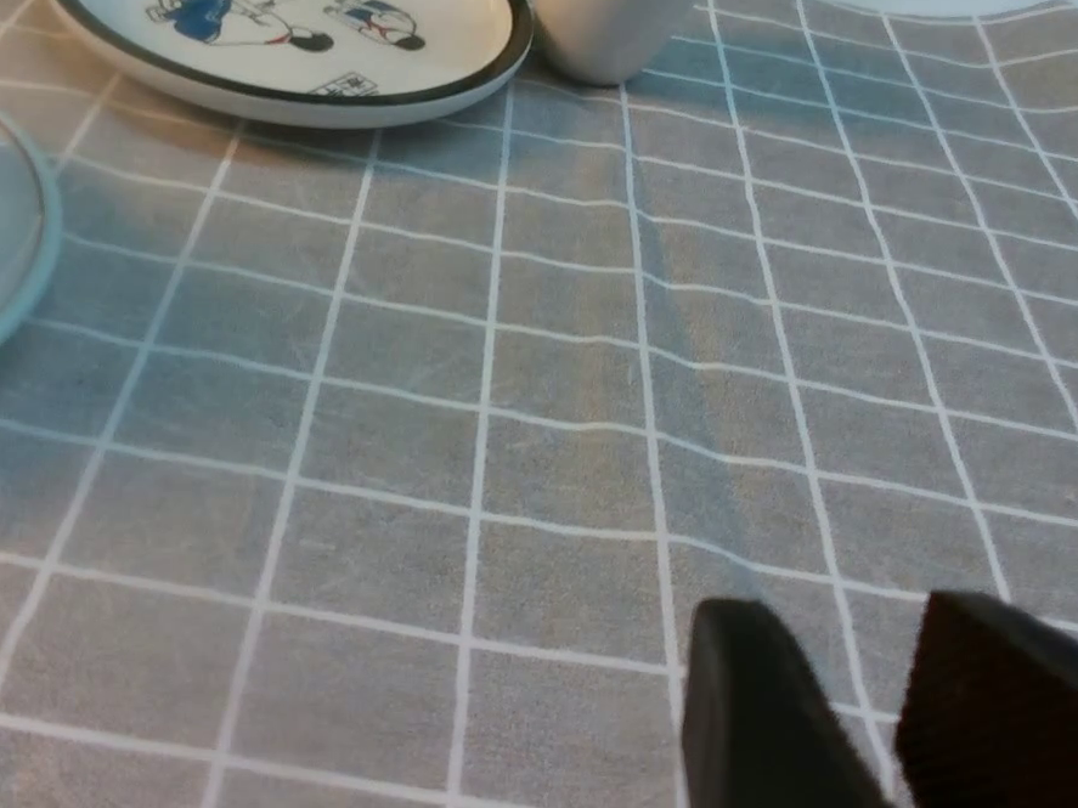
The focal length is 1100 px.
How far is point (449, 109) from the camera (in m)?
0.41
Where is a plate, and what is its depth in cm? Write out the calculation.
Pixel: (293, 28)
Edges: (72, 30), (531, 30)
Size in pixels = 531 - 72 = 459 px
True size ≈ 17.8 cm
Depth = focal length * true size / size in pixels = 1100 * 17.8 / 459 = 42.7 cm
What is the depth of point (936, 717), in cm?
10.4
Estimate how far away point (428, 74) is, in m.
0.44
